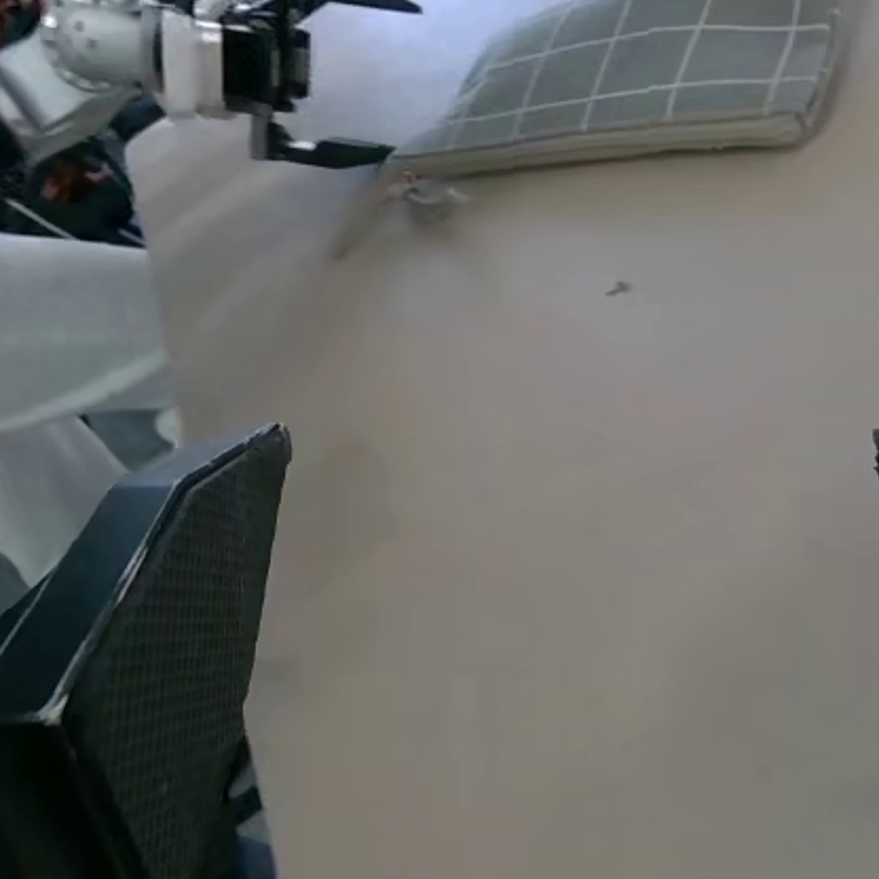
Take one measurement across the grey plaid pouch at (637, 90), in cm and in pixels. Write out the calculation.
Actual size ≈ 20.6 cm
Endpoints: (425, 175), (842, 9)
Apparent size = sqrt((842 - 425)^2 + (175 - 9)^2) = 449 px
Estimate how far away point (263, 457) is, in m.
0.092
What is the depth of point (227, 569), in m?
0.080
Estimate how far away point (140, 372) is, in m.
0.795
